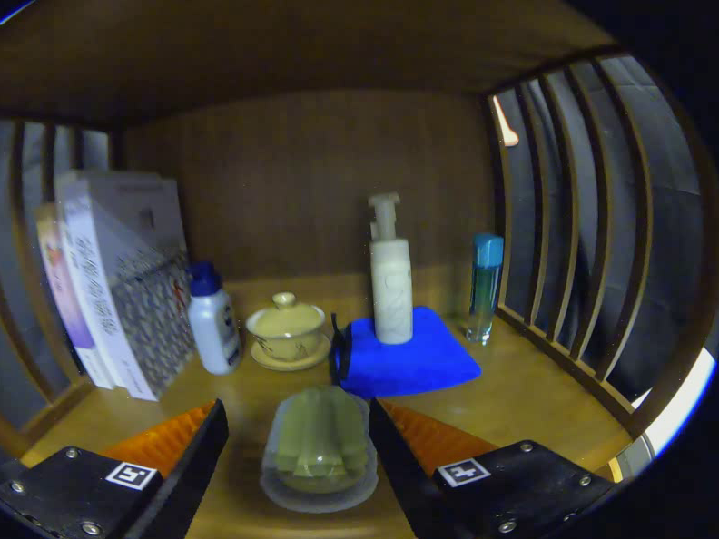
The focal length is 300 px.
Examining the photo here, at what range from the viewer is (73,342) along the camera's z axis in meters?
0.19

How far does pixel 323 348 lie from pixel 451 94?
1.389ft

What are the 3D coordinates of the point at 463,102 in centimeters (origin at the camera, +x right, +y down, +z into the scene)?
(16.6, -27.1, 34.6)

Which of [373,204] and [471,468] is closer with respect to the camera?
[471,468]

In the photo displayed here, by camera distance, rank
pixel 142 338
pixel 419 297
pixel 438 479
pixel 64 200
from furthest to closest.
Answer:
pixel 419 297
pixel 142 338
pixel 64 200
pixel 438 479

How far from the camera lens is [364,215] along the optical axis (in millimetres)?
374

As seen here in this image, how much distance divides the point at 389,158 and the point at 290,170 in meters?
0.13

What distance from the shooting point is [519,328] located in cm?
34.8

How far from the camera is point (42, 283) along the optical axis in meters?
0.16

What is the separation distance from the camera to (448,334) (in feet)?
1.07

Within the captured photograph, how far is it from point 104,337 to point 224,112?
0.34 metres

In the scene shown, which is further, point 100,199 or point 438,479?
point 100,199

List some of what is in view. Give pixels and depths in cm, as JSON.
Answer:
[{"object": "blue cloth", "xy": [410, 362], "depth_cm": 27.7}, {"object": "pump bottle", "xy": [391, 278], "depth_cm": 31.0}, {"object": "saucer", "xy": [292, 365], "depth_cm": 27.9}, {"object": "wooden countertop", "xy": [522, 405], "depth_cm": 21.7}, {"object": "blue-capped white bottle", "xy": [211, 318], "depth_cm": 25.2}]

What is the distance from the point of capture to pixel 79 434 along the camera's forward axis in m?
0.14

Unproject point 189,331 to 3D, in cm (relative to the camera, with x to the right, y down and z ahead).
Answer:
(-20.4, 8.7, 31.1)

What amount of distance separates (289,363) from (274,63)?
0.36 metres

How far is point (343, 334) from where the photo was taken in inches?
14.32

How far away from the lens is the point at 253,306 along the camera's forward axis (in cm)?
38.3
